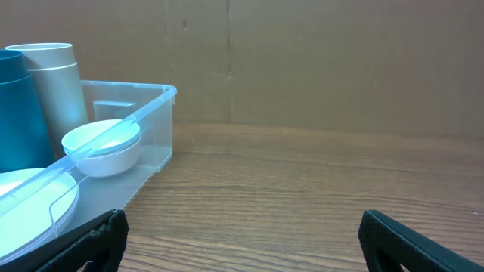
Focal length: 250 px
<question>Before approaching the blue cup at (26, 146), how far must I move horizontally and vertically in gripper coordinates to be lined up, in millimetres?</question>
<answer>Left 327 millimetres, then down 98 millimetres</answer>
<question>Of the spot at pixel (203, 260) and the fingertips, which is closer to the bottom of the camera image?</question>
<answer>The spot at pixel (203, 260)</answer>
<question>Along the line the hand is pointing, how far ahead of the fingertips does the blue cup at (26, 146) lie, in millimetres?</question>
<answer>255 millimetres</answer>
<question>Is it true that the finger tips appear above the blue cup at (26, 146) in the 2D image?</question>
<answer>No</answer>
